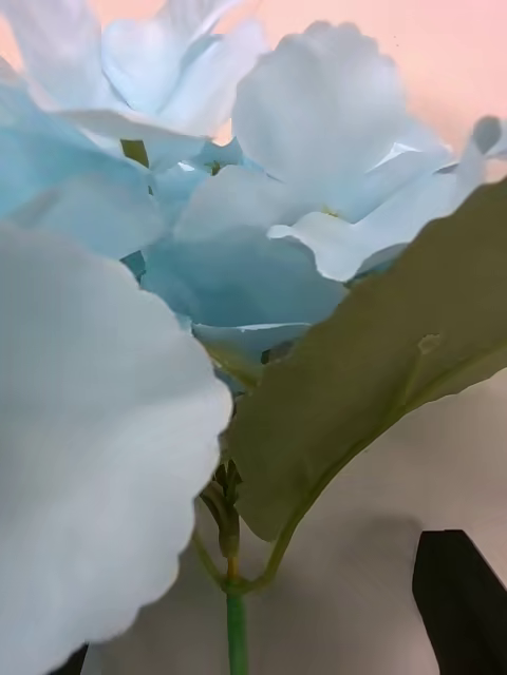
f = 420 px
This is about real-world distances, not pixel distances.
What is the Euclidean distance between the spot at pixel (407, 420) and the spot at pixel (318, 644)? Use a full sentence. Measured point to point, the spot at pixel (407, 420) and the spot at pixel (318, 644) are 6.2 cm apart.
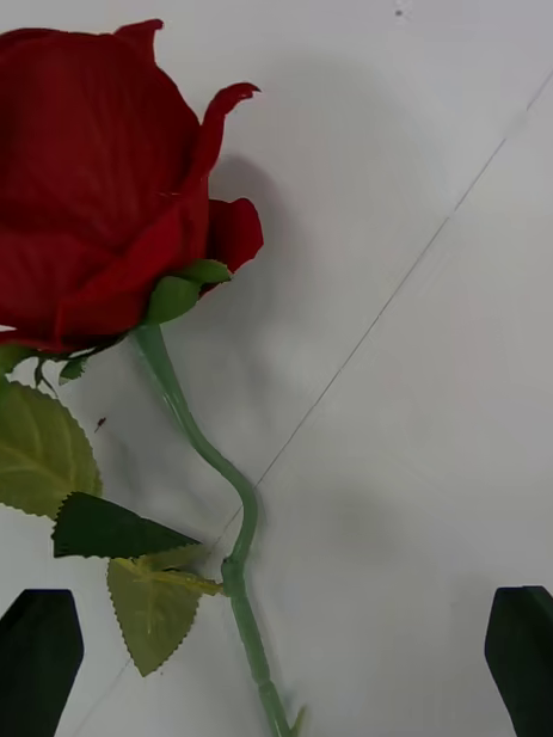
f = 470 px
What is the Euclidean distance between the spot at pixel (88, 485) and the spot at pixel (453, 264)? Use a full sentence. Measured point to point, the spot at pixel (88, 485) and the spot at pixel (453, 264) are 12.2 cm apart.
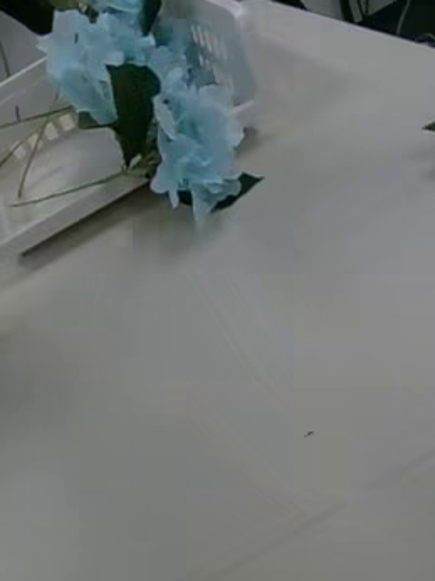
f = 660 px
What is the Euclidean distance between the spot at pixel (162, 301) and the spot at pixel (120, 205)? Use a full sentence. Measured point to point, the spot at pixel (162, 301) and the spot at pixel (120, 205) are 20.2 cm apart.
